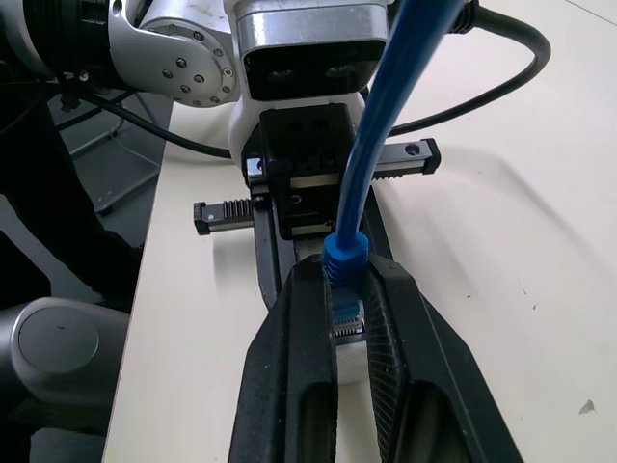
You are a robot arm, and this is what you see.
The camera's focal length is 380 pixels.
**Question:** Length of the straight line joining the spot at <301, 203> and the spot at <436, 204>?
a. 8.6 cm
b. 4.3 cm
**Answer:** a. 8.6 cm

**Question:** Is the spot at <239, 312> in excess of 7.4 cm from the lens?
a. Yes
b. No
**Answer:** a. Yes

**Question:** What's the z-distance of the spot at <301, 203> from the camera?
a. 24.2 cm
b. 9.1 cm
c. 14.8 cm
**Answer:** c. 14.8 cm

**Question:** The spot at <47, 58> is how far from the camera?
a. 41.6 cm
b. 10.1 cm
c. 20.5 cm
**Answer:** c. 20.5 cm

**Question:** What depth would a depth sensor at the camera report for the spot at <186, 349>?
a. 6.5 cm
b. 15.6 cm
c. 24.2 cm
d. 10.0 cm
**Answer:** b. 15.6 cm

